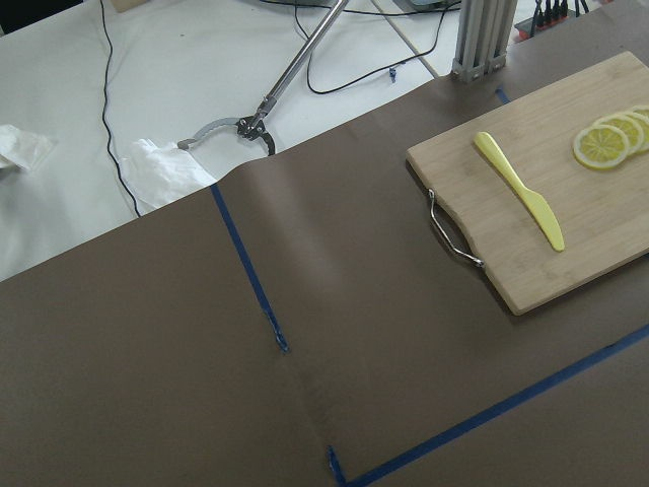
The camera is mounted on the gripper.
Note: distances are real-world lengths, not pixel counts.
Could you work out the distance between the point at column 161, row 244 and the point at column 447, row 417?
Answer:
About 395 millimeters apart.
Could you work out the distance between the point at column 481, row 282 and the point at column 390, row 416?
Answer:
About 175 millimeters apart.
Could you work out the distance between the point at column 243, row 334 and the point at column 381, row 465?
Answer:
About 200 millimeters apart.
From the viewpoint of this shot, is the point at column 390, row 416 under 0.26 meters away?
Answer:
No.
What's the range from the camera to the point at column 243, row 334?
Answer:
The camera is 533 millimeters from the point at column 243, row 334.
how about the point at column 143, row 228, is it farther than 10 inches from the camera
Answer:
Yes.
